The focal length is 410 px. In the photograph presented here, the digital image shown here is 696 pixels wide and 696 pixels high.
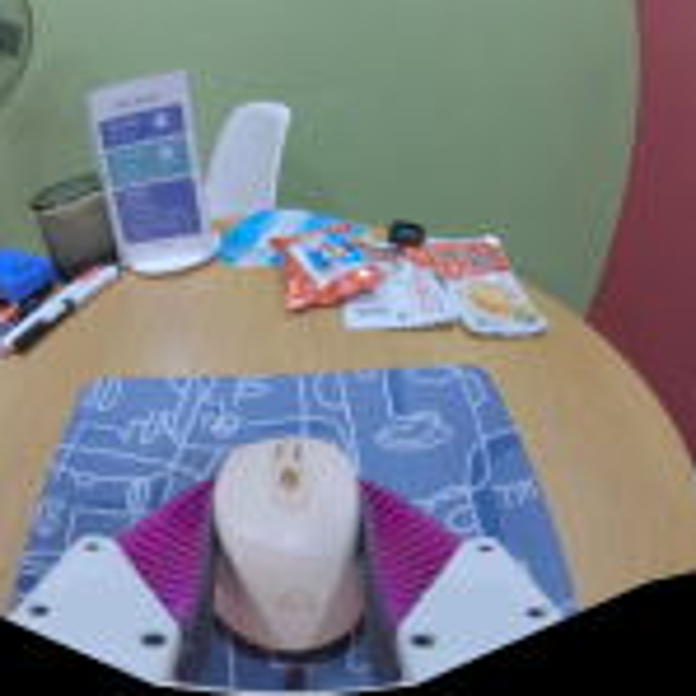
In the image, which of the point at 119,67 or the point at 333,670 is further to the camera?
the point at 119,67

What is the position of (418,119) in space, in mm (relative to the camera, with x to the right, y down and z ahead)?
(220, -638, 1018)

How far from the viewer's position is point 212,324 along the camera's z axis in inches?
12.89

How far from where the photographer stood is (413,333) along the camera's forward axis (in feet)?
1.09

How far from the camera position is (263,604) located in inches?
4.69

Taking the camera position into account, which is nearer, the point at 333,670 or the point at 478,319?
the point at 333,670

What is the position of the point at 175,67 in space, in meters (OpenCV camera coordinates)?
(-0.439, -0.764, 0.841)

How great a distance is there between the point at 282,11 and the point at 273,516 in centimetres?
114.1

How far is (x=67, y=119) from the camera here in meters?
0.86

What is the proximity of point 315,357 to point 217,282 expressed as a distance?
14.3 centimetres

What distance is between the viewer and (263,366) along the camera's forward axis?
294 mm

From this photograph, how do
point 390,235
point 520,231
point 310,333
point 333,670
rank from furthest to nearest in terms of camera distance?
1. point 520,231
2. point 390,235
3. point 310,333
4. point 333,670

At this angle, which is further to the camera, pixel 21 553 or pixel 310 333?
pixel 310 333

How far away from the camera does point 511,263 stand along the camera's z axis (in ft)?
4.44

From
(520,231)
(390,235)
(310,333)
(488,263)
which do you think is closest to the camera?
(310,333)

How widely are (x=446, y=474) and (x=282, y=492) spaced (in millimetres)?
131

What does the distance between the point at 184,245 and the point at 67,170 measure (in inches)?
40.11

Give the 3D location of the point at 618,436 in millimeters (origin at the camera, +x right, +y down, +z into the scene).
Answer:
(212, 69, 255)

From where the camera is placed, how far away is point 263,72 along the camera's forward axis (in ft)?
2.93

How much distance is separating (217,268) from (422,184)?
92.9 cm

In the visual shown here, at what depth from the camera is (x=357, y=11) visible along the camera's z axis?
2.620 feet

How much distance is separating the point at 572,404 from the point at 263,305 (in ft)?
0.89

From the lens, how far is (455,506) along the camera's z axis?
0.698 ft
